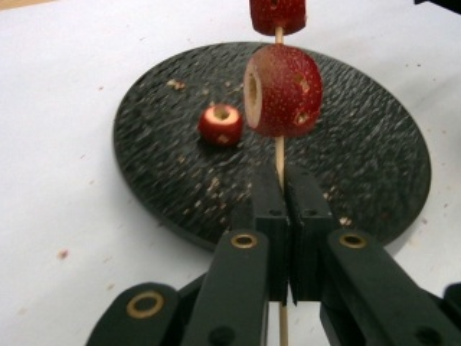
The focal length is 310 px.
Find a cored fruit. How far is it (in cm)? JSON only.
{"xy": [283, 81], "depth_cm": 8.0}
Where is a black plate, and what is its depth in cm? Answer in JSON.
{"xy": [363, 152], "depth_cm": 21.7}
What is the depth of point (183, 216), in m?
0.16
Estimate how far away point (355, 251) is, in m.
0.06
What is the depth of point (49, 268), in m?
0.16
